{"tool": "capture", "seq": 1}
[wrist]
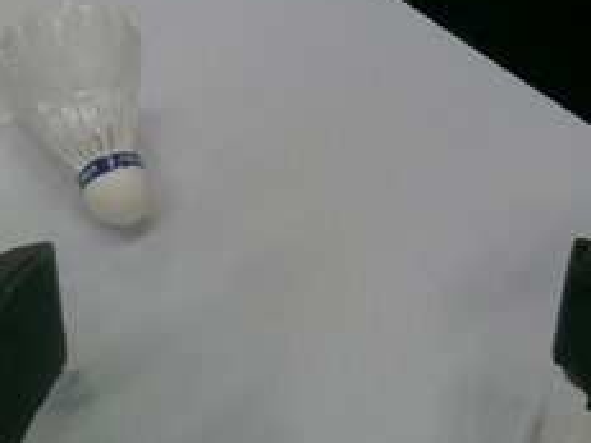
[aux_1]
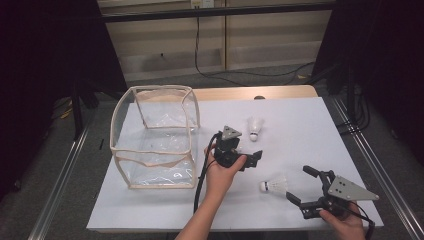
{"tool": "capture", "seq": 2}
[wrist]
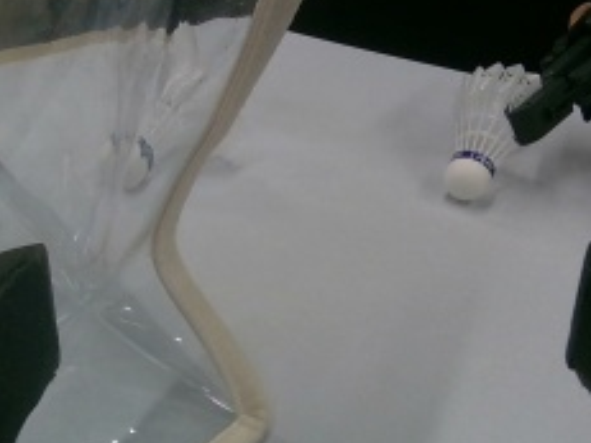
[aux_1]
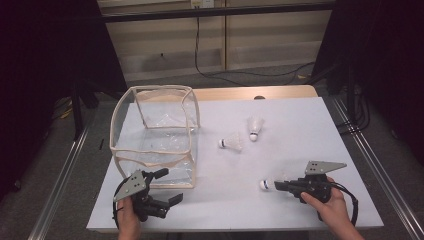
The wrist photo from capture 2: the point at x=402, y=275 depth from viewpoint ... 262 millimetres.
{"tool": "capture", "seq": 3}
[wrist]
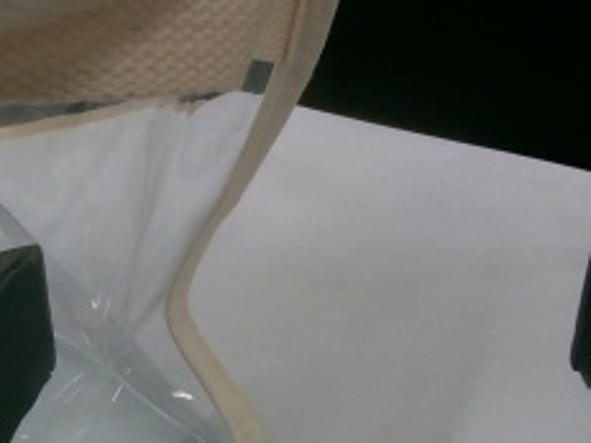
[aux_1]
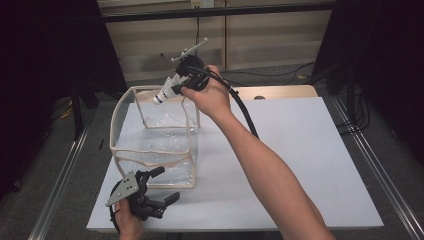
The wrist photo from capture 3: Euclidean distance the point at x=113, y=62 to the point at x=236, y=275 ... 238 millimetres.
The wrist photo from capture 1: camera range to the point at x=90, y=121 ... 202 millimetres.
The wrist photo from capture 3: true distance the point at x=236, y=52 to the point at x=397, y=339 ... 206 millimetres.
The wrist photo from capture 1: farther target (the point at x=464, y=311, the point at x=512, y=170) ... The point at x=512, y=170.
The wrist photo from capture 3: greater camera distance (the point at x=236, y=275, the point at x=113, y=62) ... The point at x=236, y=275.
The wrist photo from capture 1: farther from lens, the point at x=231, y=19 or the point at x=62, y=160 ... The point at x=231, y=19.
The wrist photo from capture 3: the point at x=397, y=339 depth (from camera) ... 269 millimetres.
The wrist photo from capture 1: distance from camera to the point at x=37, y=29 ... 197 millimetres.
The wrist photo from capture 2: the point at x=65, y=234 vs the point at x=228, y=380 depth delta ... 82 millimetres.
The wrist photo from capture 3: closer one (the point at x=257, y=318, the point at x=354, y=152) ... The point at x=257, y=318.
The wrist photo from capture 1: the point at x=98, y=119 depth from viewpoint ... 203 millimetres.
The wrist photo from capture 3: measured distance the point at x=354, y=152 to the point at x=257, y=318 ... 316 millimetres.
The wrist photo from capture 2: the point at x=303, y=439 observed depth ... 175 millimetres.
